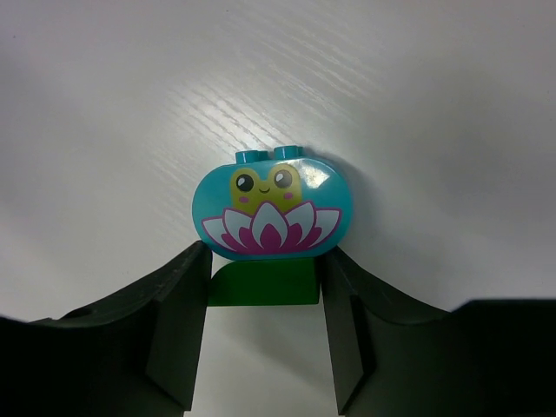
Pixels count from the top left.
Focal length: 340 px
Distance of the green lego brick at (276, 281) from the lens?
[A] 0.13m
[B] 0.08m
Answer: [A]
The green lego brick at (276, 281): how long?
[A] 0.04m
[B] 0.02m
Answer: [A]
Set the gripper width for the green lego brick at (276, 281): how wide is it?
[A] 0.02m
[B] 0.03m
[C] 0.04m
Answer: [A]
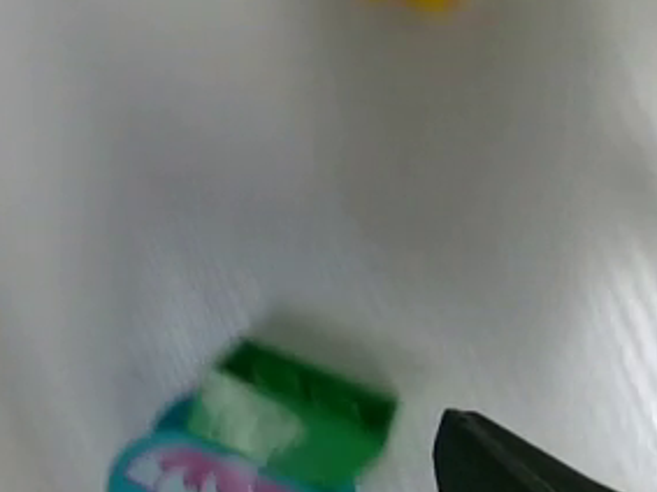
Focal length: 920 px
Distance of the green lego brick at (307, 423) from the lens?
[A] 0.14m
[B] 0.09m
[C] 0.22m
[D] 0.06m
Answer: [C]
